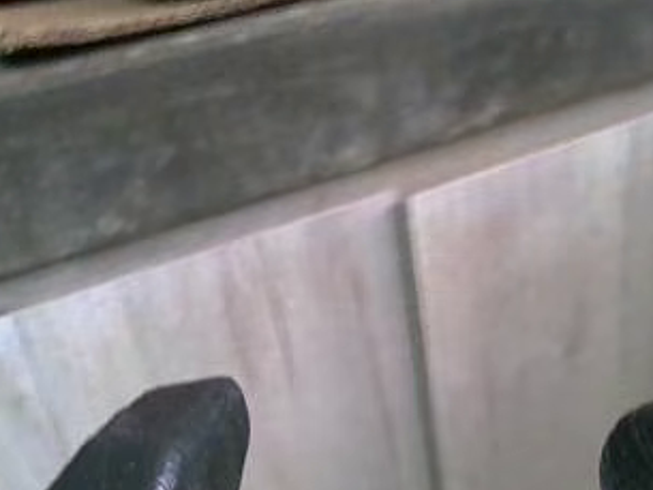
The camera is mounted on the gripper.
Prompt: Camera-to-surface at (x=442, y=319) range?
Response: 49 cm

Prompt: how far is the surface at (x=266, y=165) from the surface at (x=347, y=360) in real life
Response: 12 cm

Prompt: Tell me how far into the scene the surface at (x=39, y=135) sits, measured from the camera.
Response: 38 cm

Prompt: distance camera the surface at (x=266, y=165)
Response: 42 cm

Prompt: Could you check which is nearer to the camera, the surface at (x=446, y=435) or the surface at (x=22, y=48)?
Response: the surface at (x=22, y=48)

Prompt: Could you estimate how far the surface at (x=347, y=360) is from the camera?
Response: 48 cm

Prompt: How far from the surface at (x=39, y=135) is the surface at (x=442, y=319)?
Response: 23 cm

